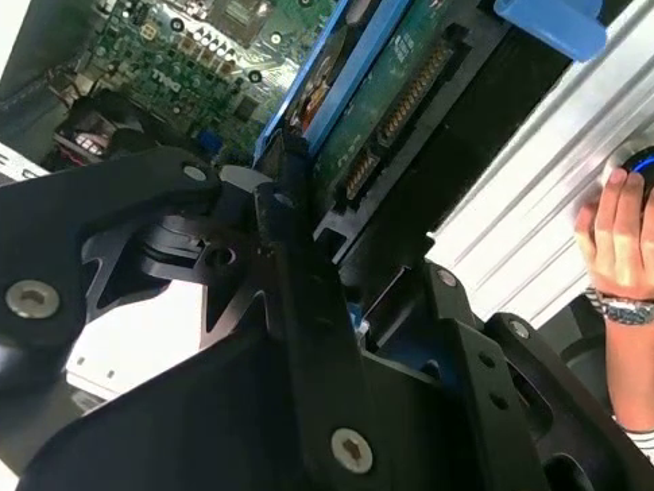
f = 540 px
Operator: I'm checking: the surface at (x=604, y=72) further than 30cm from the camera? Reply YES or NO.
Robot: YES
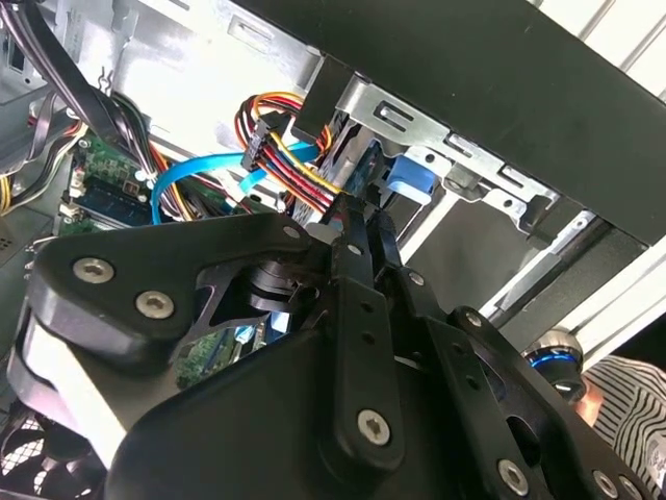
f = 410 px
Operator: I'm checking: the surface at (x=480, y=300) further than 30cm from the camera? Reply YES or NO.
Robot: NO
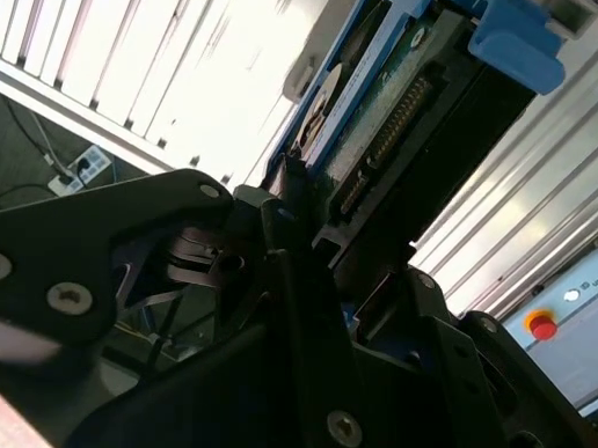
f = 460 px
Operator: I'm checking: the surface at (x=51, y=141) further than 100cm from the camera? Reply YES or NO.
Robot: YES
